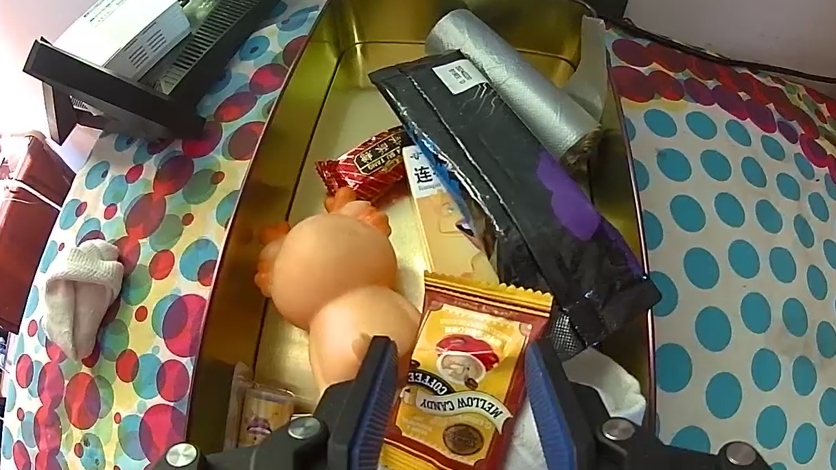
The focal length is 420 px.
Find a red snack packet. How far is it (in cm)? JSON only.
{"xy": [369, 164], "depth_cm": 18.6}
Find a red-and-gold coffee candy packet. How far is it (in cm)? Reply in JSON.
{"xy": [466, 392], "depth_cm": 12.4}
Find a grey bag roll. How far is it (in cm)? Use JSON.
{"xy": [514, 78], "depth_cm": 18.5}
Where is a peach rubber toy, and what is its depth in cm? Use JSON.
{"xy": [335, 277], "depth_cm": 14.6}
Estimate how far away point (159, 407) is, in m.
0.16
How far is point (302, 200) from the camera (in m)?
0.20
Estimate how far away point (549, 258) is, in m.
0.14
